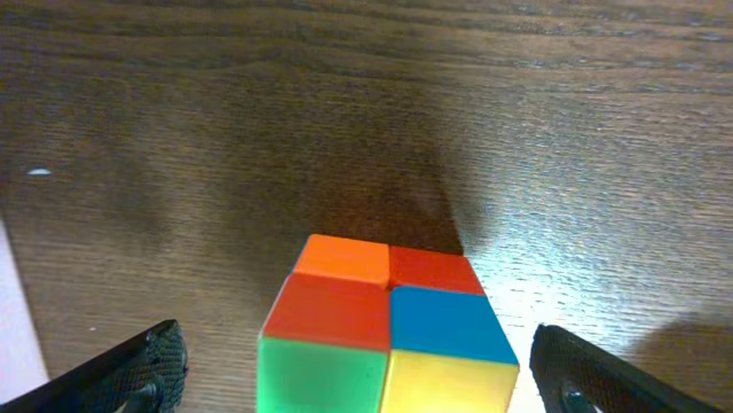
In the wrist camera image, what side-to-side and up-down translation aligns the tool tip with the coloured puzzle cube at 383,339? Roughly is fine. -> 0.00 meters to the right, then 0.02 meters up.
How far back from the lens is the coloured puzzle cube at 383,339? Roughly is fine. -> ~0.07 meters.
